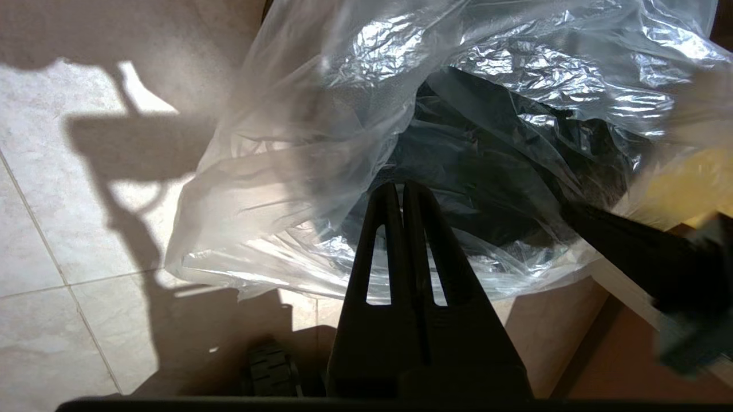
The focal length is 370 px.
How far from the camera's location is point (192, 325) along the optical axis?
54.6 centimetres

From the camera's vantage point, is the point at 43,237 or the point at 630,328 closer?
the point at 43,237

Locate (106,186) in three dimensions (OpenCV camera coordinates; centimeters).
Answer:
(-27.5, -2.5, 40.6)

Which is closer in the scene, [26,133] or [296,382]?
[26,133]

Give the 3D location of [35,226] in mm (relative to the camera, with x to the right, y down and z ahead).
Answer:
(-346, 19, 400)

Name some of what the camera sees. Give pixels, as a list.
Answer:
- new bag (321, 143)

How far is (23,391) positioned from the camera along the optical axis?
19.68 inches

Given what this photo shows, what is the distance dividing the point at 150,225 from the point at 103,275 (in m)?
0.09

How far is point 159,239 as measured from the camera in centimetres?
46.1

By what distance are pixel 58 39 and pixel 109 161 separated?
0.389 feet

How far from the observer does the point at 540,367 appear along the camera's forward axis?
1.05m

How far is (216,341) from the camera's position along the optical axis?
22.88 inches

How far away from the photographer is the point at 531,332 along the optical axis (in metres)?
0.94

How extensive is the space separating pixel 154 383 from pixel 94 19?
1.679 feet

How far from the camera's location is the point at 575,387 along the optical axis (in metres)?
1.07

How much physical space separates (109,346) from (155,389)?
12.3 centimetres

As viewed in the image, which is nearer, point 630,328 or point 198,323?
point 198,323

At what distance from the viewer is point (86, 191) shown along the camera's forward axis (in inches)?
15.83
